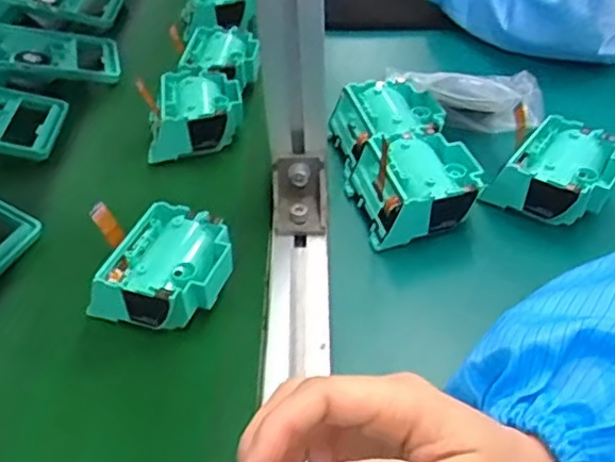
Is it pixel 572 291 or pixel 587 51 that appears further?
pixel 587 51

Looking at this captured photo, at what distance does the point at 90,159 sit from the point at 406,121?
26.3 centimetres

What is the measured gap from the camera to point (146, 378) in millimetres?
372

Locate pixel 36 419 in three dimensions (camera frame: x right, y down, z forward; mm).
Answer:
(-146, 102, 355)

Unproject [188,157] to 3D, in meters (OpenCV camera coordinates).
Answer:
(-0.095, -0.060, 0.530)

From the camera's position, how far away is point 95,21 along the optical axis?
2.337 feet

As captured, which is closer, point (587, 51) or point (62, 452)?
point (62, 452)

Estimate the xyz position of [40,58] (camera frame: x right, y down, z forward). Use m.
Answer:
(-0.261, -0.169, 0.646)

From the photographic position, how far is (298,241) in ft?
1.501

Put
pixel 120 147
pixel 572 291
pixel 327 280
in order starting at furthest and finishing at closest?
pixel 120 147 > pixel 327 280 > pixel 572 291

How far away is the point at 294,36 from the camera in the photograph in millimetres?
411

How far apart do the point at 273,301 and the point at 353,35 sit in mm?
367

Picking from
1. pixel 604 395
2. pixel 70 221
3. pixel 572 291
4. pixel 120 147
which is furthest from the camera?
pixel 120 147

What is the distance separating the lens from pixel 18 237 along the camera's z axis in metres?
0.459

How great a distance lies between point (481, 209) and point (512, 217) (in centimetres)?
2.2

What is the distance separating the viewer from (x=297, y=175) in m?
0.457

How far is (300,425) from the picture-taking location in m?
0.220

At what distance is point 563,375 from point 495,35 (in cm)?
42.1

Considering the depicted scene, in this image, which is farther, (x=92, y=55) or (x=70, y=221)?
(x=92, y=55)

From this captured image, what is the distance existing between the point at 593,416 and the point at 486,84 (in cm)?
37.0

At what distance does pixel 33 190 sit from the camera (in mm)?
510

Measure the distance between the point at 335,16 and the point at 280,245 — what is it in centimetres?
32.1

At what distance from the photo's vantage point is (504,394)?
0.924 feet
